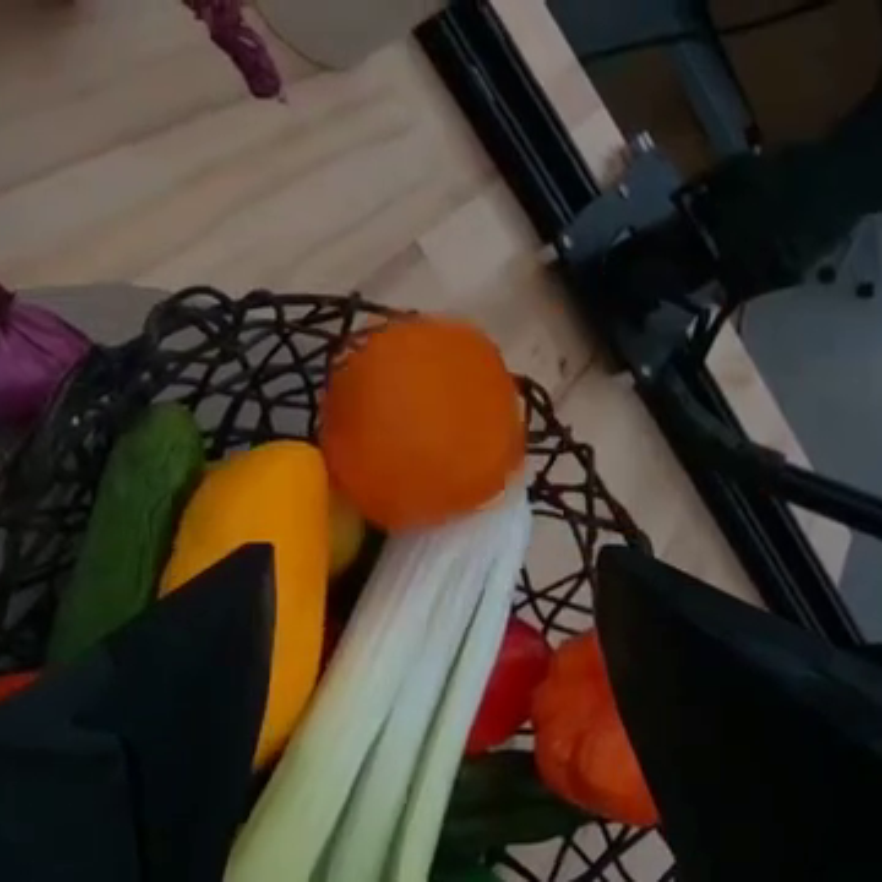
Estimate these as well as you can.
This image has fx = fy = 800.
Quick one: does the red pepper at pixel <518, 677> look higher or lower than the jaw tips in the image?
lower
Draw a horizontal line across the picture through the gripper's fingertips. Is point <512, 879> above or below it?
below
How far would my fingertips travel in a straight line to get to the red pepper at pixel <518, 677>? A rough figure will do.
9 inches
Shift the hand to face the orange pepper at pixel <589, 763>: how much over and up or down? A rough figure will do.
right by 3 inches, then down by 6 inches
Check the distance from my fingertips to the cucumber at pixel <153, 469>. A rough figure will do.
7 inches
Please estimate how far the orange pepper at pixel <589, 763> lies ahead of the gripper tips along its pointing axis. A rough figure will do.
5 inches
